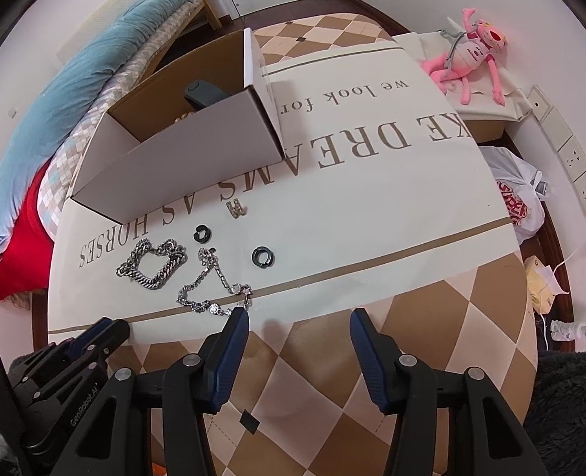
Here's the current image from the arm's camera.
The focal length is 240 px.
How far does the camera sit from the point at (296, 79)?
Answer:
That's 21.1 centimetres.
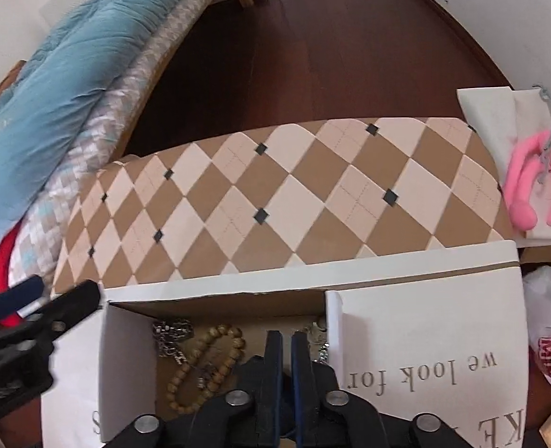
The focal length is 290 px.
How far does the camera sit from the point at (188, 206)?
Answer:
That's 31.1 centimetres.
